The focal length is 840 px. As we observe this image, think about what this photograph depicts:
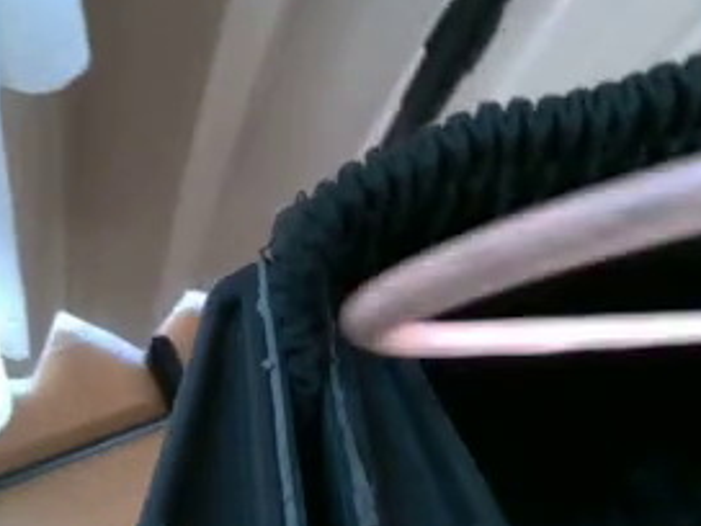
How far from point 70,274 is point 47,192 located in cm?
20.2

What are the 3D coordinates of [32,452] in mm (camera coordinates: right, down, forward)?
(-435, 258, 1085)

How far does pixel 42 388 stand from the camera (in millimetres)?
1138

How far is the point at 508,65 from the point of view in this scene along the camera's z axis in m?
0.942

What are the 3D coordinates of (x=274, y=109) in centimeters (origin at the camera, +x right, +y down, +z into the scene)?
(-8.4, -16.4, 90.7)

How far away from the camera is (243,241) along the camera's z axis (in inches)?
43.99

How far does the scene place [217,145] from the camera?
2.622 feet

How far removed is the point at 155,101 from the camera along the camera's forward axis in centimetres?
72.9

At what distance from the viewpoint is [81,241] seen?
944mm

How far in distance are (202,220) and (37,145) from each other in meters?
0.209

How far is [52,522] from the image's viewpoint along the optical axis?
3.440ft

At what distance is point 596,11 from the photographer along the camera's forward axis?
3.118ft

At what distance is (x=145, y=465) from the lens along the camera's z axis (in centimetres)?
112.6

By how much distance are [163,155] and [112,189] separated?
0.097m

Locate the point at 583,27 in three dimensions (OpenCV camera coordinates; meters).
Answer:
(0.246, -0.253, 0.966)
